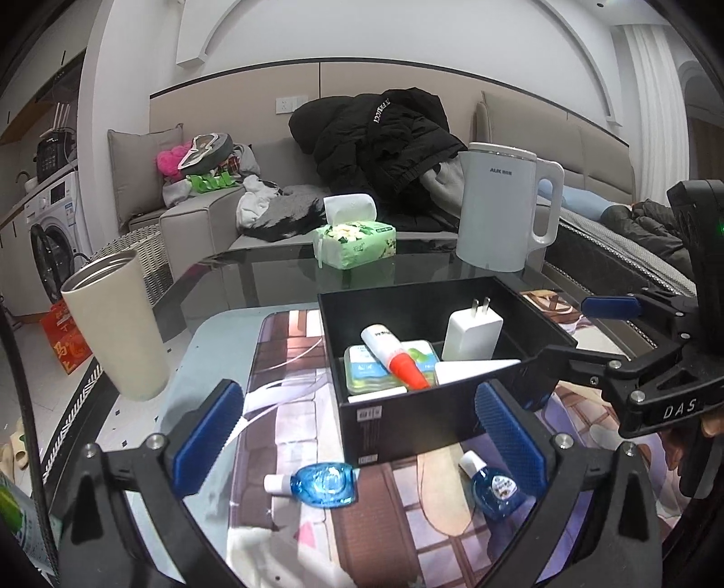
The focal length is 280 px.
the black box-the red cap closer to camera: the black box
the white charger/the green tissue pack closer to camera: the white charger
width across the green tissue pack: 14.3 centimetres
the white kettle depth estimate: 41.3 centimetres
